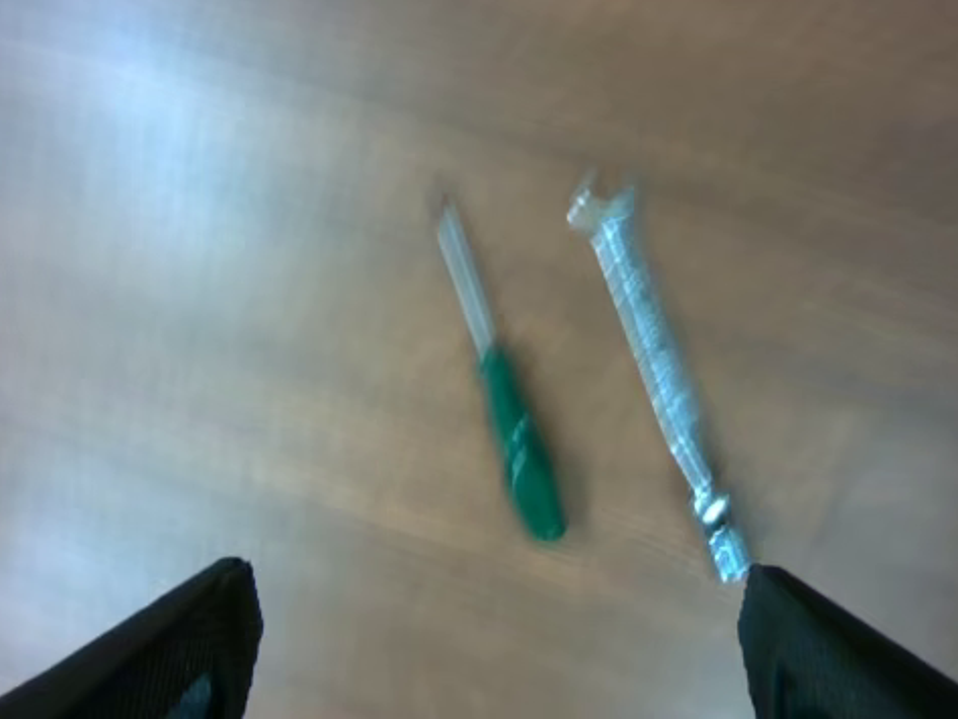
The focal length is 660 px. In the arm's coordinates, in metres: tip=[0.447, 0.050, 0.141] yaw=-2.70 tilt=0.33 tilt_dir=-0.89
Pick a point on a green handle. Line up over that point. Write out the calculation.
Green handle: at (529, 468)
Going straight down, the gripper lands at: (533, 401)
Error right in the picture ≈ -0.001 m
Error up in the picture ≈ -0.024 m
Picture right, in the arm's axes = (cos(yaw), sin(yaw)) = (cos(-2.70), sin(-2.70)) = (-0.904, -0.427)
Picture up, in the arm's axes = (-sin(yaw), cos(yaw)) = (0.427, -0.904)
Move = error right × picture right + error up × picture up = -0.001 × (-0.904, -0.427) + (-0.024) × (0.427, -0.904) = (-0.009, 0.022) m
Goal = tip + move = (0.447, 0.050) + (-0.009, 0.022) = (0.438, 0.072) m
Length of the move = √((-0.009)² + 0.022²) = 0.024 m
Lined up before moving (within 0.02 m)? 0.024 ≥ 0.02, so no
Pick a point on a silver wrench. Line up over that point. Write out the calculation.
Silver wrench: at (600, 219)
Going straight down, the gripper lands at: (533, 401)
Error right in the picture ≈ 0.024 m
Error up in the picture ≈ 0.066 m
Picture right, in the arm's axes = (cos(yaw), sin(yaw)) = (cos(-2.70), sin(-2.70)) = (-0.904, -0.427)
Picture up, in the arm's axes = (-sin(yaw), cos(yaw)) = (0.427, -0.904)
Move = error right × picture right + error up × picture up = 0.024 × (-0.904, -0.427) + 0.066 × (0.427, -0.904) = (0.006, -0.070) m
Goal = tip + move = (0.447, 0.050) + (0.006, -0.070) = (0.453, -0.020) m
Length of the move = √(0.006² + (-0.070)²) = 0.070 m
Lined up before moving (within 0.02 m)? 0.070 ≥ 0.02, so no
